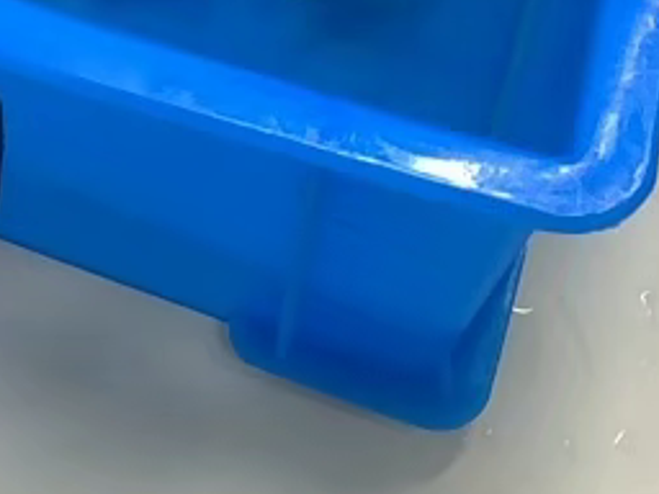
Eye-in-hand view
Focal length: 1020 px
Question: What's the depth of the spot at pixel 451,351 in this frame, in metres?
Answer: Roughly 0.190 metres

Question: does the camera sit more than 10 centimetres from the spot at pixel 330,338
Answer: Yes

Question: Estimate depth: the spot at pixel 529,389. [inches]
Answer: Roughly 7.8 inches

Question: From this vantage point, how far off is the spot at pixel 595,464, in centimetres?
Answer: Roughly 19.4 centimetres

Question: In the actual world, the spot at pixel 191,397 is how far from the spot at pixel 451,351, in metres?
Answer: Roughly 0.049 metres

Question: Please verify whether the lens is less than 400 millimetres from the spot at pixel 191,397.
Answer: Yes

